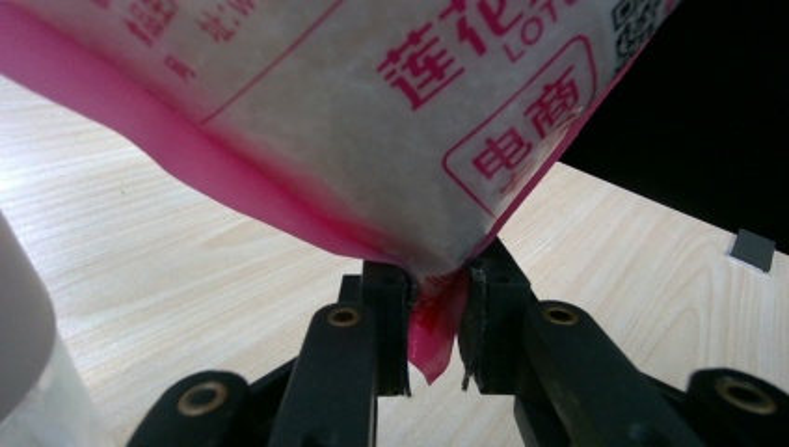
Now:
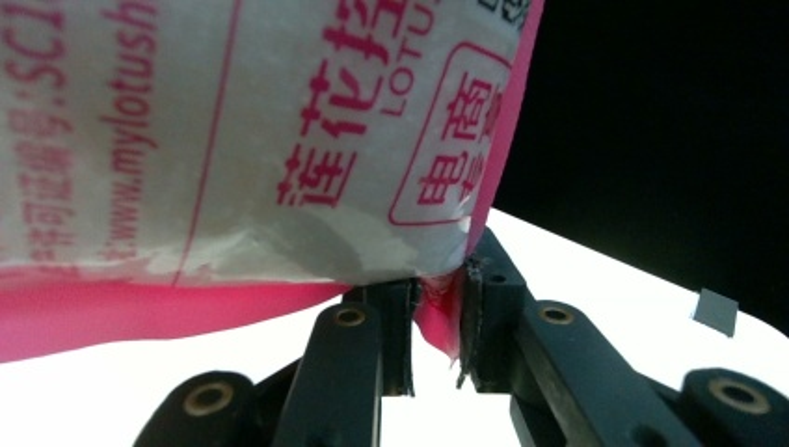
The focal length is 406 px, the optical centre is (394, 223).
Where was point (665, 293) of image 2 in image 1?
[702, 233]
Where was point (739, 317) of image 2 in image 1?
[776, 255]
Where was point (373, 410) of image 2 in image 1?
on the gripper
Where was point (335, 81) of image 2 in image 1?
out of view
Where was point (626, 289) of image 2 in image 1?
[664, 229]
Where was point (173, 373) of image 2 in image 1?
[258, 284]
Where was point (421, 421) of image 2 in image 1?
hidden
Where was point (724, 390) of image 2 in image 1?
on the gripper
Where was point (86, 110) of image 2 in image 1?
out of view
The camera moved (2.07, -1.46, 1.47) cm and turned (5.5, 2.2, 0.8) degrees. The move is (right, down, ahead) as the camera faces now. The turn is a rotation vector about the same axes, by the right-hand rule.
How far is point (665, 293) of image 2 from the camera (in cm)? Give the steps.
Match in image 1: (702, 233)
Lens distortion: small
Corrected for the turn = (702, 233) rotated by (-5.5, -2.2, -0.8) degrees = (680, 267)
Shift in y = 267 − 293 = -26 px
Pixels from centre = 267 − 223 = 44 px
Depth = (focal length × move down − pixels from centre × move ahead) / shift = (406 × (-1.46) − 44 × 1.47) / (-26) = (-592.76 − 64.68) / (-26) = -657.44 / (-26) = 25.3 cm
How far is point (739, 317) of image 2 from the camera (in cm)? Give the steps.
Match in image 1: (776, 255)
Lens distortion: small
Corrected for the turn = (776, 255) rotated by (-5.5, -2.2, -0.8) degrees = (752, 288)
Shift in y = 288 − 317 = -29 px
Pixels from centre = 288 − 223 = 65 px
Depth = (focal length × move down − pixels from centre × move ahead) / shift = (406 × (-1.46) − 65 × 1.47) / (-29) = (-592.76 − 95.55) / (-29) = -688.31 / (-29) = 23.7 cm
